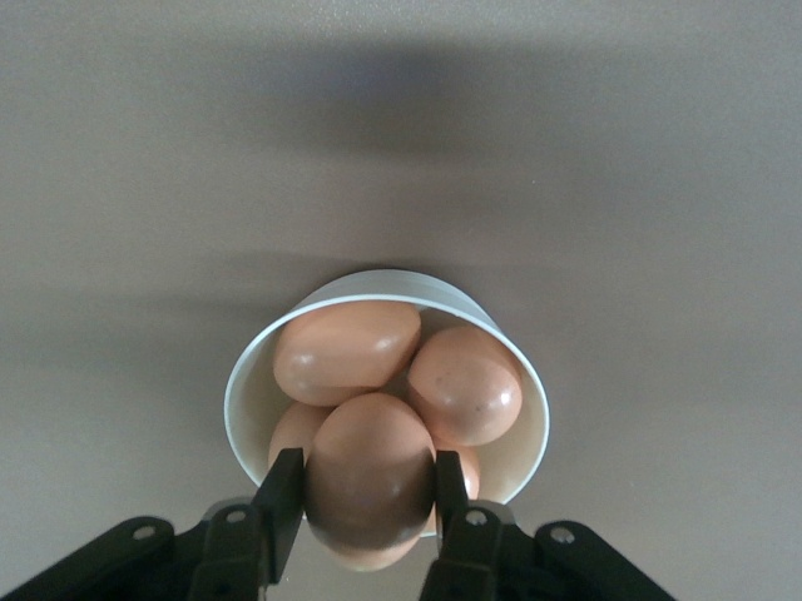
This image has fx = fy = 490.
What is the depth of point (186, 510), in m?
0.27
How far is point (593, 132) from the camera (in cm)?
16.7
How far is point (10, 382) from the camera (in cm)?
22.8
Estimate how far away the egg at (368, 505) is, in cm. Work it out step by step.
Actual size ≈ 5.2 cm
Edges: (367, 570), (371, 395)
Apparent size = √((371 - 367)² + (570 - 395)²) = 175 px
Distance = focal length × actual size / apparent size = 490 × 5.2 / 175 = 14.6 cm
